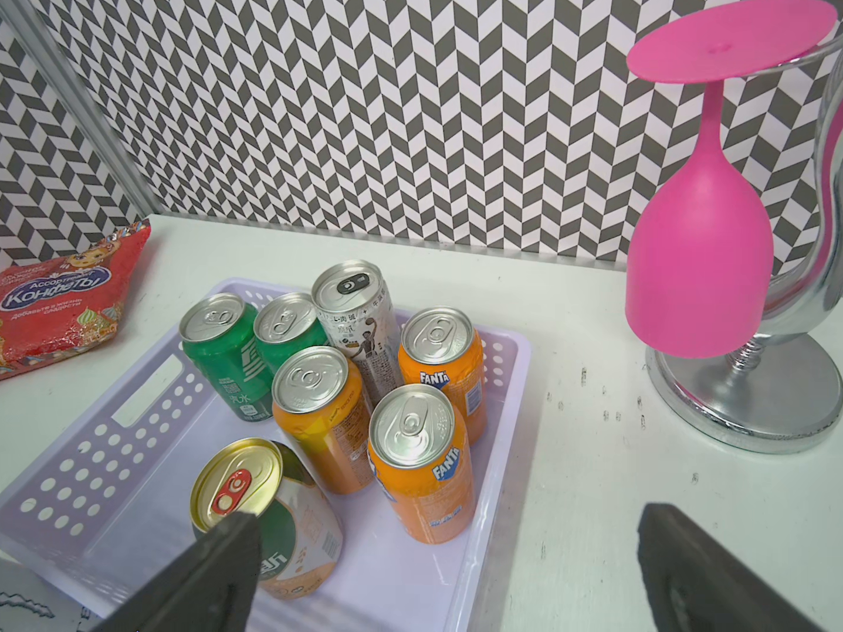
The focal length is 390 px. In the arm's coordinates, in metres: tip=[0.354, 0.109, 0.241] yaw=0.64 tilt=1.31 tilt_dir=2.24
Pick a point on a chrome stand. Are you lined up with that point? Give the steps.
Chrome stand: pixel (747, 410)
Where the gripper would land if lowered vertically: below the image
Offset right in the image ≈ 0.239 m
Offset up in the image ≈ 0.149 m
Image right, in the arm's axes = (cos(yaw), sin(yaw)) = (cos(0.64), sin(0.64)) = (0.802, 0.597)
Image up, in the arm's axes = (-sin(yaw), cos(yaw)) = (-0.597, 0.802)
Move = offset right · image right + offset up · image up = 0.239 · (0.802, 0.597) + 0.149 · (-0.597, 0.802) = (0.103, 0.262) m
New position = tip + move = (0.354, 0.109) + (0.103, 0.262) = (0.457, 0.371) m
Length of the move = √(0.103² + 0.262²) = 0.282 m
Lined up (within 0.02 m)? 0.282 ≥ 0.02, so no
